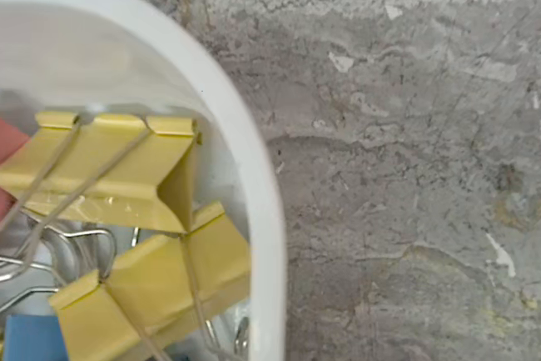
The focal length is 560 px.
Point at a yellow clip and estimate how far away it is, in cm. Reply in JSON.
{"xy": [143, 196], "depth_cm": 14.0}
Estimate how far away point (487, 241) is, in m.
0.159
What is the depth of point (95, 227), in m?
0.154
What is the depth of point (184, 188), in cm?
14.5
